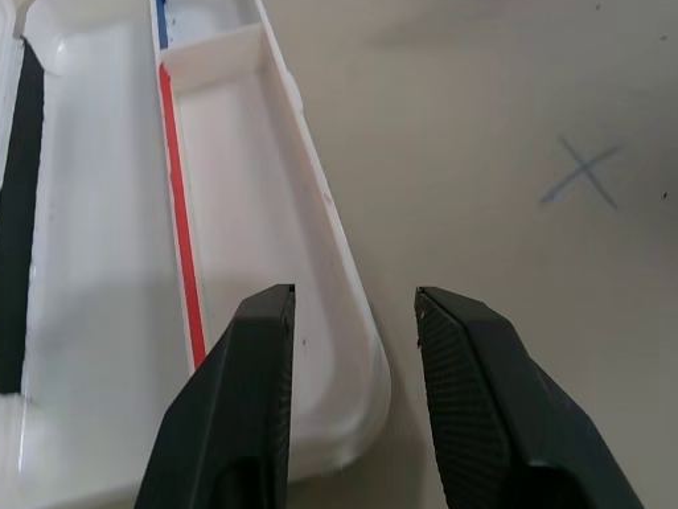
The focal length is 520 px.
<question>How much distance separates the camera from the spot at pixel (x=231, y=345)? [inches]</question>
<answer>2.8 inches.</answer>
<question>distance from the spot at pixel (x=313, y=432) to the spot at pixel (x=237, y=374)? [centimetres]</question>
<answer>2.8 centimetres.</answer>
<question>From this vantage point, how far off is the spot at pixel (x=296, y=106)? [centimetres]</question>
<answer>16.0 centimetres.</answer>
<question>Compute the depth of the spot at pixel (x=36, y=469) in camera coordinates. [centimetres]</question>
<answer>11.3 centimetres.</answer>
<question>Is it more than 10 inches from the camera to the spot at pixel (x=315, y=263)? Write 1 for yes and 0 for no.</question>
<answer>0</answer>
